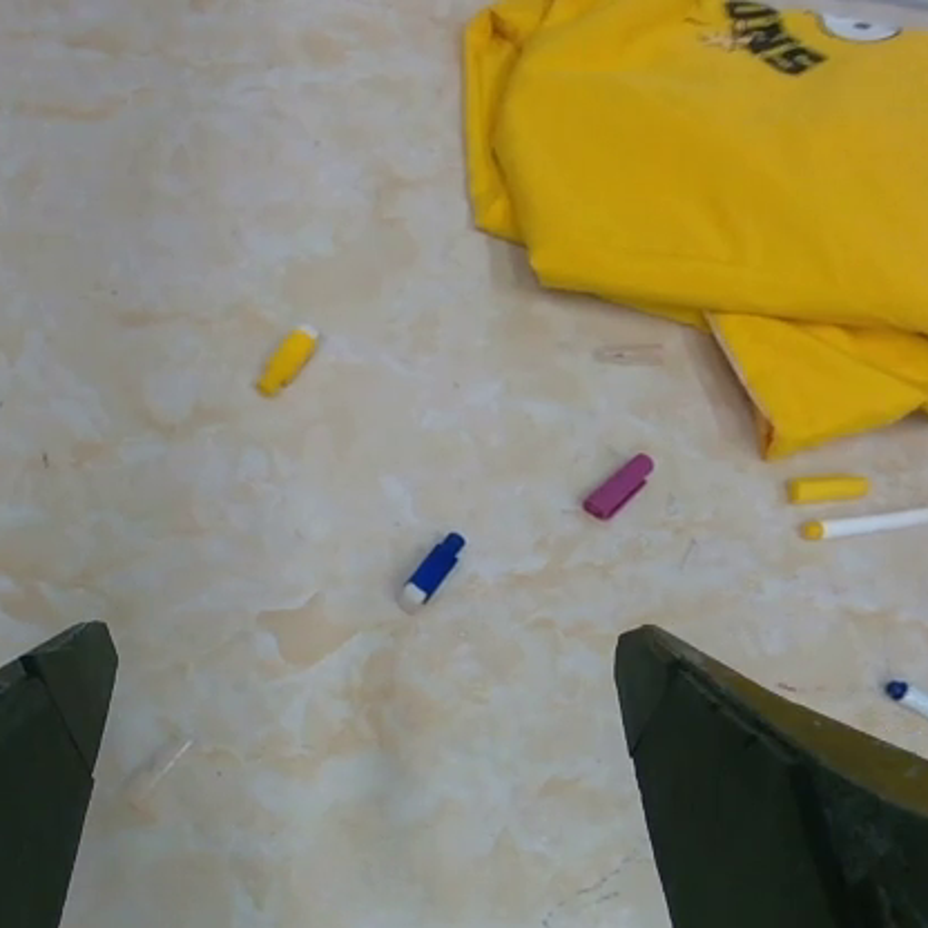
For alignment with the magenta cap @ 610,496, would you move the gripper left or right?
Right.
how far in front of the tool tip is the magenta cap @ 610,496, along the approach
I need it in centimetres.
~19.6 centimetres.
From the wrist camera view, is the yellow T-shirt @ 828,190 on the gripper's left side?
No.
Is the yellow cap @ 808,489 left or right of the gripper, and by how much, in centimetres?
Right: 21.6 centimetres.
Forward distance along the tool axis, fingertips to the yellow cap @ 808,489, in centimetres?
~21.3 centimetres.
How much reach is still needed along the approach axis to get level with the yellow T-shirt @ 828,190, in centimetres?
~32.8 centimetres.
